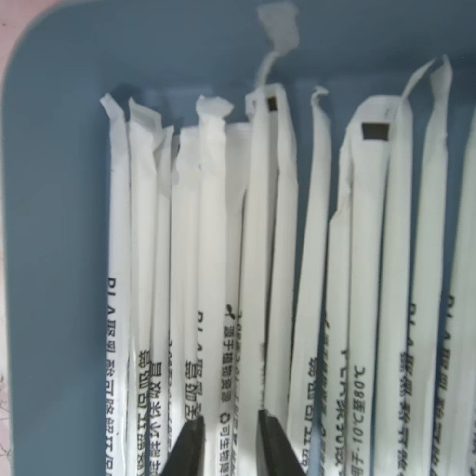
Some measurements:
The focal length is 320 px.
Calculate the tool-frame translation, excluding approach, that aligns the gripper with the shallow blue-grey plastic storage box at (168, 44). Give it in inches. Roughly is fine. Return JSON. Use signs: + is right and up.
Answer:
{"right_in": -1, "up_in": 4}
What depth would a depth sensor at the camera report for the shallow blue-grey plastic storage box at (168, 44) in inches? Roughly is fine. Return JSON.
Answer:
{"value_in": 4}
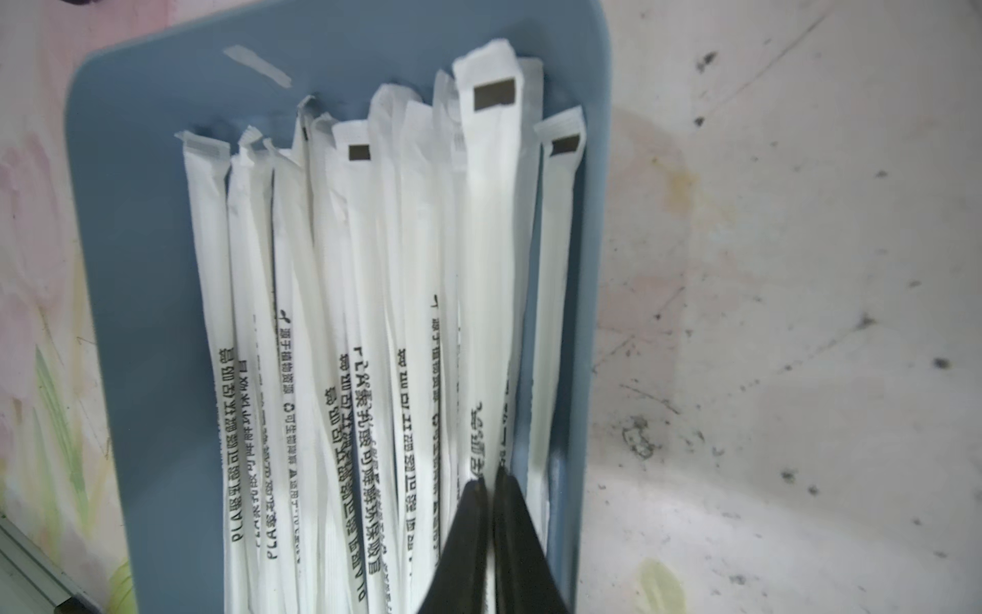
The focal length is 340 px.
Calculate the tool-frame translation, excluding approach, that aligns the gripper with the shallow blue-grey plastic storage box at (165, 84). Give it in inches. Roughly is fine. Return JSON. Use signs: + is right and up.
Answer:
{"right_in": -5, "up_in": 4}
What depth would a depth sensor at the camera report for the shallow blue-grey plastic storage box at (165, 84) in inches? Roughly is fine. Return JSON.
Answer:
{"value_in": 5}
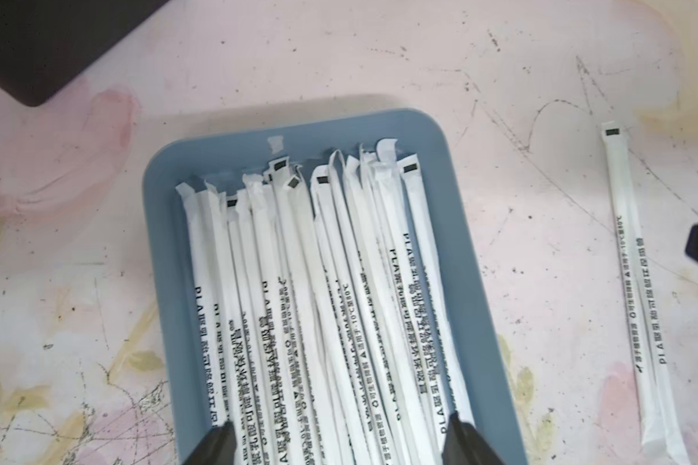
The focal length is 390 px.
Calculate the tool-frame translation, excluding approach, that aligns the gripper with the shallow blue-grey plastic storage box at (193, 159). Give it in inches. Roughly is fine. Return JSON. Use signs: + is right and up.
Answer:
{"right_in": -3, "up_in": 1}
What depth would a depth sensor at the camera report for the shallow blue-grey plastic storage box at (193, 159) in inches? Roughly is fine. Return JSON.
Answer:
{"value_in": 9}
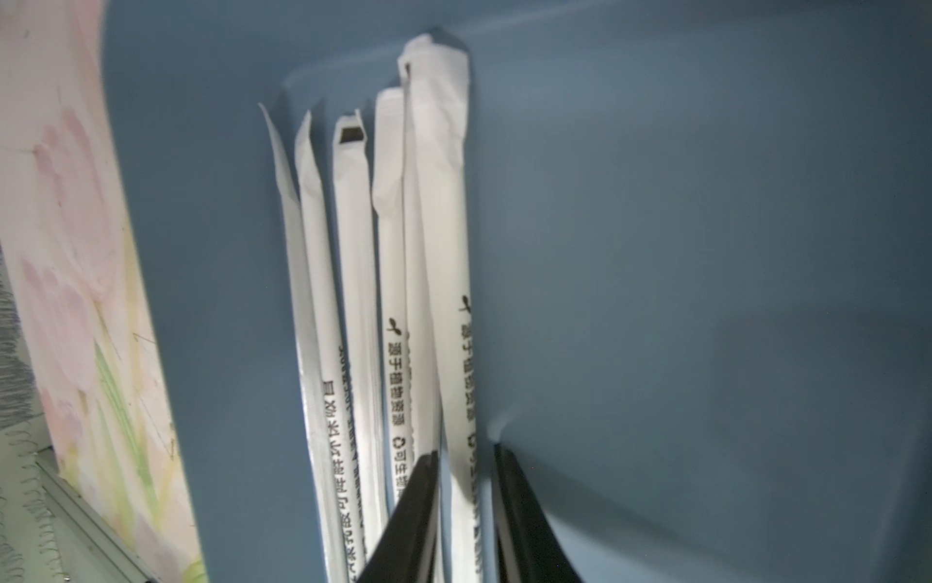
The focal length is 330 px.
Calculate the tool-frame translation, excluding approach, that aligns the gripper with the shallow blue-grey plastic storage box at (700, 146). Give it in inches. Roughly is fine. Return JSON. Use signs: + is right and up.
Answer:
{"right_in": 2, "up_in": 3}
